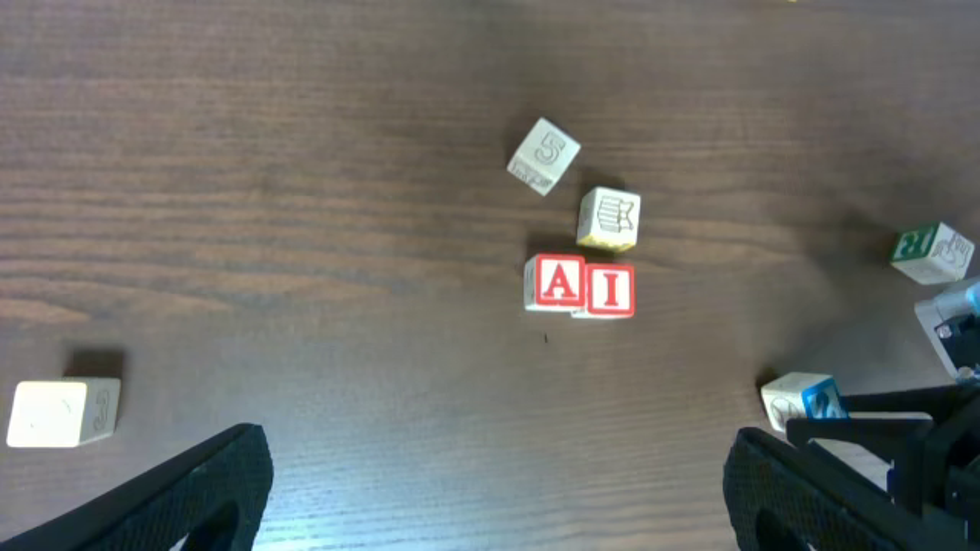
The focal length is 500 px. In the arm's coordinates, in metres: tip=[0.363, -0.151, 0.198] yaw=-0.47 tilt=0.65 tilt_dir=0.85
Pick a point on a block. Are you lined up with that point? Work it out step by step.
Block: pixel (63, 415)
Where the gripper would land if lowered vertically: (426, 390)
Offset right in the image ≈ -0.174 m
Offset up in the image ≈ -0.011 m
Image right, in the arm's axes = (cos(yaw), sin(yaw)) = (cos(-0.47), sin(-0.47)) = (0.892, -0.453)
Image up, in the arm's axes = (-sin(yaw), cos(yaw)) = (0.453, 0.892)
Move = offset right · image right + offset up · image up = -0.174 · (0.892, -0.453) + (-0.011) · (0.453, 0.892) = (-0.160, 0.069) m
Target = tip + move = (0.363, -0.151) + (-0.160, 0.069) = (0.203, -0.082) m
Length of the move = √((-0.160)² + 0.069²) = 0.174 m
Lined up (within 0.02 m)? 0.174 ≥ 0.02, so no
